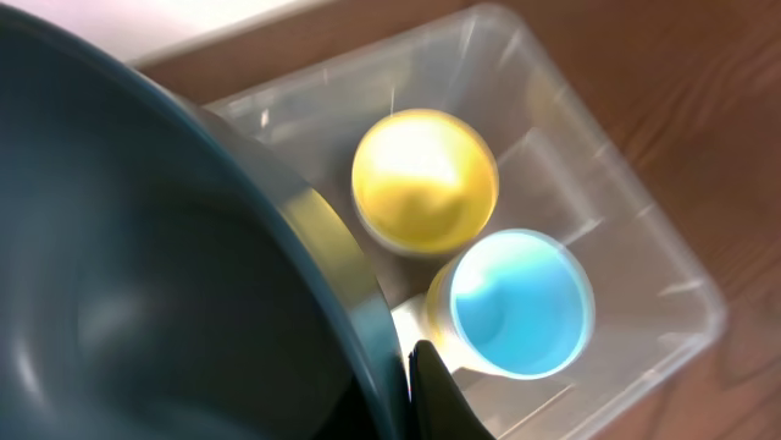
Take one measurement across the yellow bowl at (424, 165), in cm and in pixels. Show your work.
True size ~ 12.2 cm
Edge pixels: (352, 181), (497, 181)
Size in the image = 497 - 352 = 145 px
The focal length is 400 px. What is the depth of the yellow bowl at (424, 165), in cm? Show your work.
Distance from the camera = focal length * true size / size in the image = 400 * 12.2 / 145 = 33.7 cm
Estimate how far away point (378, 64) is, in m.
0.273
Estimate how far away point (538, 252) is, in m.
0.233
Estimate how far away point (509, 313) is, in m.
0.273
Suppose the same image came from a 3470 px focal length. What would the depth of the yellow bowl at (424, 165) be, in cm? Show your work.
Distance from the camera = focal length * true size / size in the image = 3470 * 12.2 / 145 = 292.0 cm
